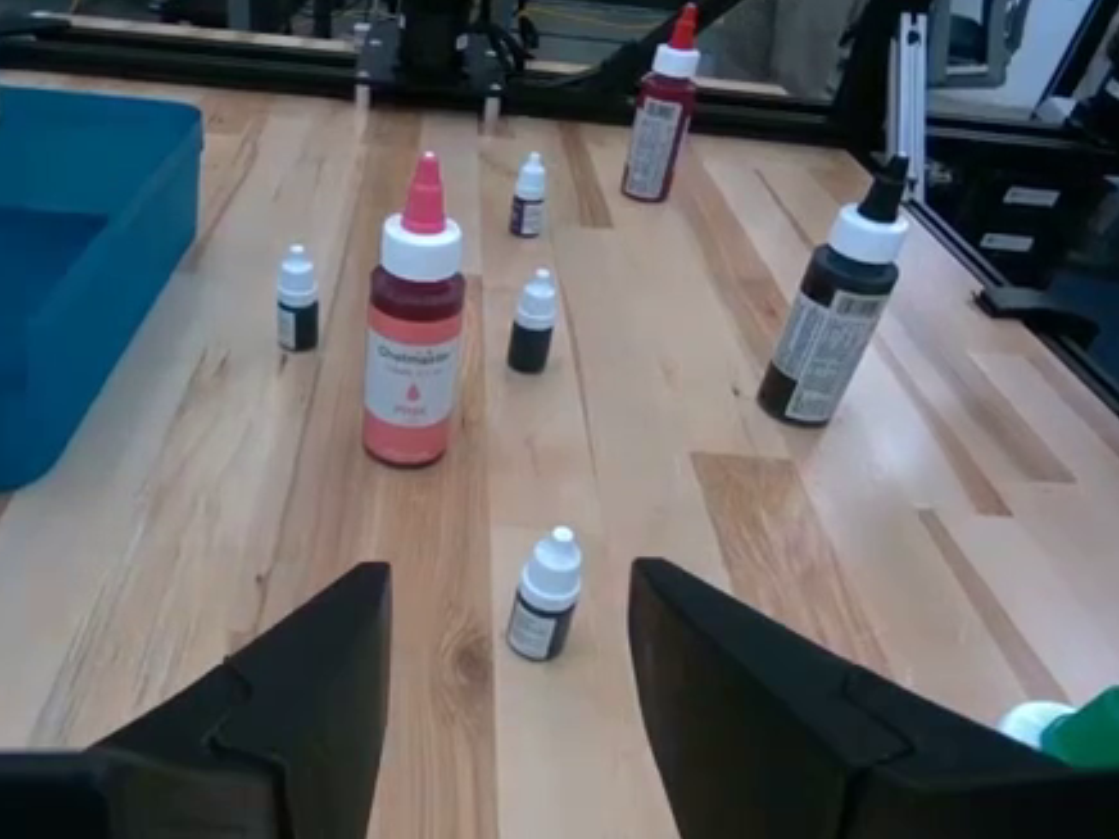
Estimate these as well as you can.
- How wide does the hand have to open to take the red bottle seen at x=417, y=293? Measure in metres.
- ~0.032 metres
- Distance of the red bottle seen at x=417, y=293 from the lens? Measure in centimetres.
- ~29.0 centimetres
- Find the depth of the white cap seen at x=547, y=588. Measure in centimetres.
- ~25.1 centimetres
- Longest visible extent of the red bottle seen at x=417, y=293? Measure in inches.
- ~4.6 inches
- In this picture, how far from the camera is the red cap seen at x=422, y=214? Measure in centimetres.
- ~28.2 centimetres
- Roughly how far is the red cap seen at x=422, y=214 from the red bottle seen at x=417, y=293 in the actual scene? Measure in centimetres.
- ~2.7 centimetres
